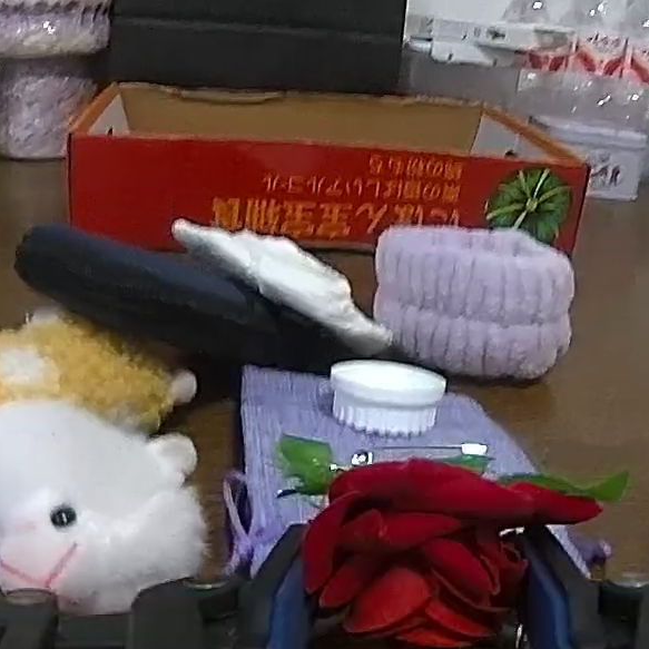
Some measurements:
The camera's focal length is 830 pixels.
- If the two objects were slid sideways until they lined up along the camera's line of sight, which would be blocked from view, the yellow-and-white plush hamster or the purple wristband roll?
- the purple wristband roll
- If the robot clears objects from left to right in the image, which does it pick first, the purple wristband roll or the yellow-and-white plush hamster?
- the yellow-and-white plush hamster
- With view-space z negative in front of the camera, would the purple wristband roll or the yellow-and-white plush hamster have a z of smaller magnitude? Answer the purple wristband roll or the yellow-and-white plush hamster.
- the yellow-and-white plush hamster
